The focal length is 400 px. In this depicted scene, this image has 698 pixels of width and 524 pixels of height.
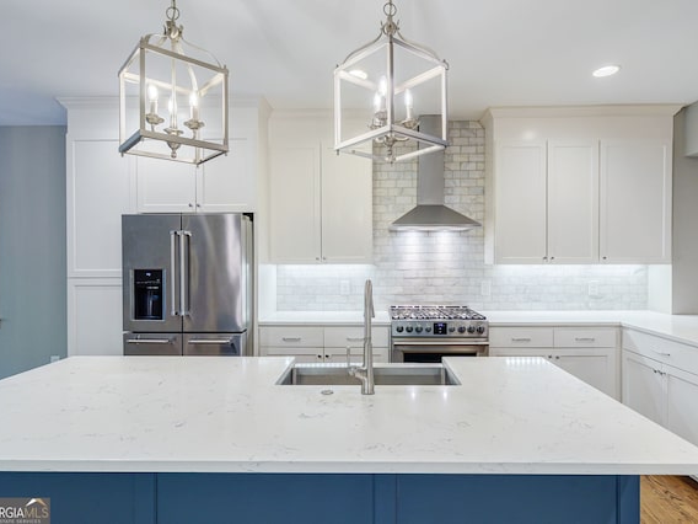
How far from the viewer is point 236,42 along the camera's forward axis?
2396 millimetres

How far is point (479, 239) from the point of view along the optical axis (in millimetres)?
3726

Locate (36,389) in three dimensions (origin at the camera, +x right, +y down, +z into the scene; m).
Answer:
(-1.21, 0.49, 1.60)

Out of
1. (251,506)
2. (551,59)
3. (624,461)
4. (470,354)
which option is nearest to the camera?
(624,461)

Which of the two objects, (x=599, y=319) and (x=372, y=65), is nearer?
(x=372, y=65)

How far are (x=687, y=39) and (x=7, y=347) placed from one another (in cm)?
582

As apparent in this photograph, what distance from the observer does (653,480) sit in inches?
102

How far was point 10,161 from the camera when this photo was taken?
392 cm

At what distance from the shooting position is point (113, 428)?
1.23 metres

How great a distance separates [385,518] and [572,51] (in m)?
2.71

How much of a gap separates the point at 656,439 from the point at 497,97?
2.77 meters

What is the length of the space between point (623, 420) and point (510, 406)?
33 cm

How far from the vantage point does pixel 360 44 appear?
2.40 metres

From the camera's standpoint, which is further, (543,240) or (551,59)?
(543,240)

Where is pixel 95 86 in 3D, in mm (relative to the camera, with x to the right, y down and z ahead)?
(-1850, -1280, 3014)

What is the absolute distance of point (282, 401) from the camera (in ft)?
4.68

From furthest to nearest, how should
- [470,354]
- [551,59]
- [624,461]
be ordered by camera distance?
[470,354] > [551,59] > [624,461]

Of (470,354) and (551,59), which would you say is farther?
(470,354)

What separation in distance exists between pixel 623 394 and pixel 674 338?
0.71 meters

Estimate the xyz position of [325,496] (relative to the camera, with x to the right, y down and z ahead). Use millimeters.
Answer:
(-68, 675, 1162)

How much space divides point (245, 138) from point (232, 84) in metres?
0.40

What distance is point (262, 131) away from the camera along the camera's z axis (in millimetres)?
3299

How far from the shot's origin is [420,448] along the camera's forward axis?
1058 millimetres
